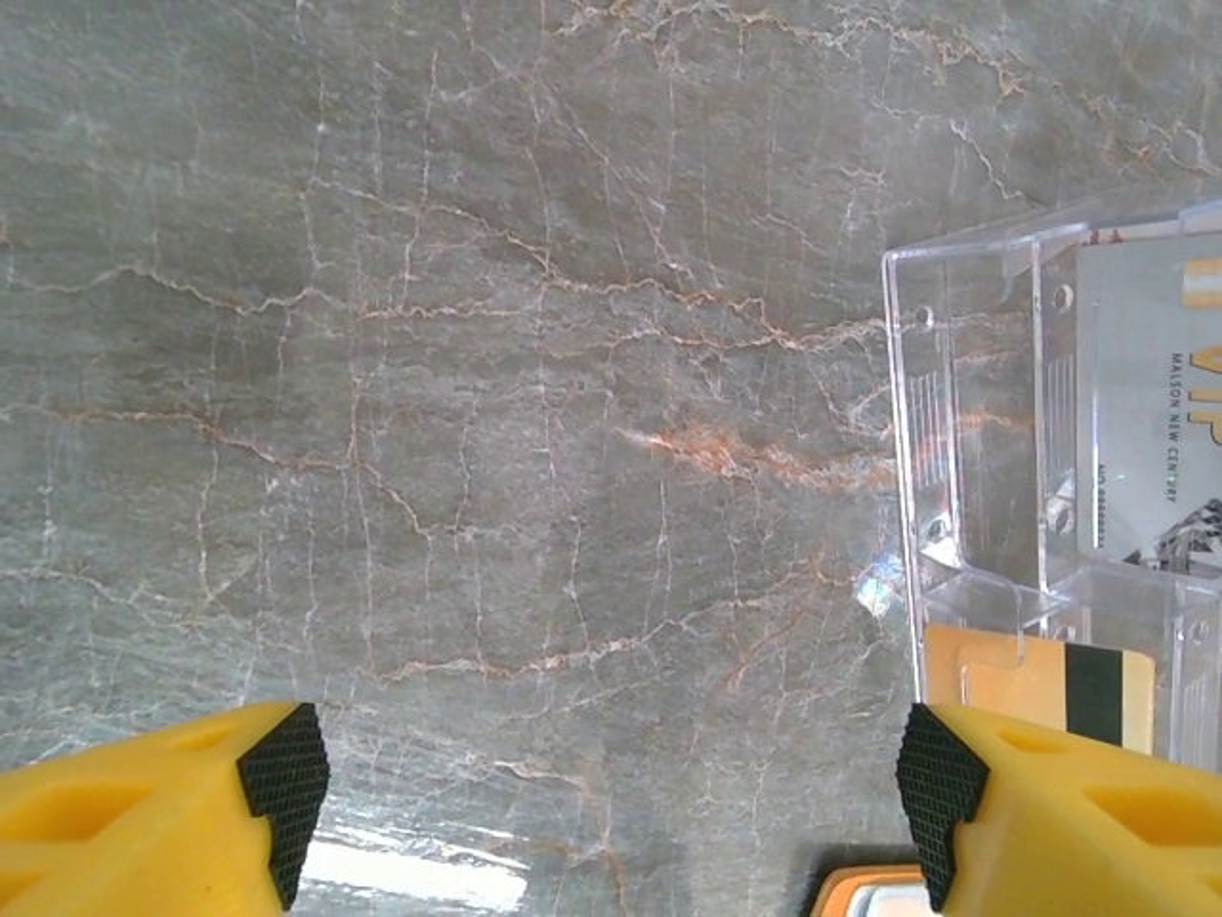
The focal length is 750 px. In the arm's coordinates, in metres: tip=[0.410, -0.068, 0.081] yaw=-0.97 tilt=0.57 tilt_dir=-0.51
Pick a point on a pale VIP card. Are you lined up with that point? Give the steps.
Pale VIP card: at (1152, 291)
Where the gripper would land: (445, 574)
Gap right in the picture ~ 0.171 m
Gap up in the picture ~ 0.054 m
Picture right, in the arm's axes = (cos(yaw), sin(yaw)) = (cos(-0.97), sin(-0.97)) = (0.565, -0.825)
Picture up, in the arm's axes = (-sin(yaw), cos(yaw)) = (0.825, 0.565)
Move = gap right * picture right + gap up * picture up = 0.171 * (0.565, -0.825) + 0.054 * (0.825, 0.565) = (0.141, -0.111) m
Goal = tip + move = (0.410, -0.068) + (0.141, -0.111) = (0.551, -0.179) m
Length of the move = sqrt(0.141**2 + (-0.111)**2) = 0.179 m
Lined up (within 0.02 m)? 0.179 >= 0.02, so no
